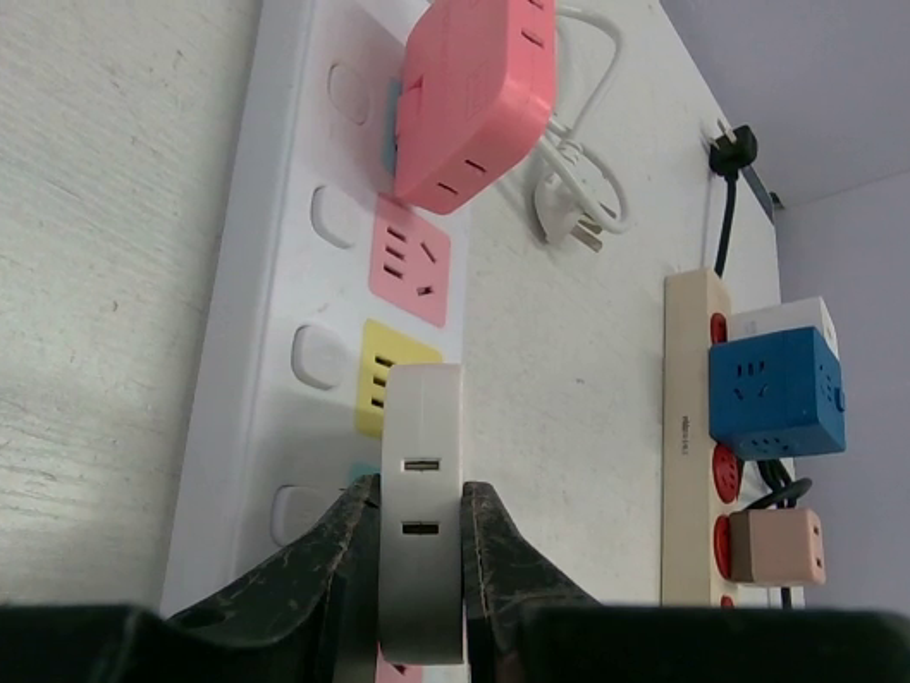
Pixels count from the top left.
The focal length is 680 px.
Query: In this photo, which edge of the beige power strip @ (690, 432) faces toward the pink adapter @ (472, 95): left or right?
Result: left
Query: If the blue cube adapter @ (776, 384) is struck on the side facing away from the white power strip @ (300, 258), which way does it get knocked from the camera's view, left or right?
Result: left
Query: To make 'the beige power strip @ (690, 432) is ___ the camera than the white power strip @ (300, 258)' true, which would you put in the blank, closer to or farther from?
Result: farther from
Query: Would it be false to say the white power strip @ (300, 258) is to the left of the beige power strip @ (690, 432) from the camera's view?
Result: no
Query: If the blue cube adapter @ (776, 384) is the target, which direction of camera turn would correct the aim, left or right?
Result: right
